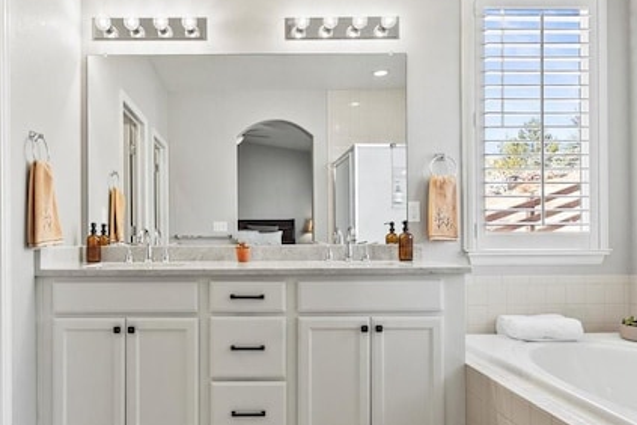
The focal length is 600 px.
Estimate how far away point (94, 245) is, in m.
3.174
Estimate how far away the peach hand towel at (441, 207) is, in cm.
320.7
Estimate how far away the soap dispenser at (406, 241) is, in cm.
319.1
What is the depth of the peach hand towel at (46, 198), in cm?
247.5
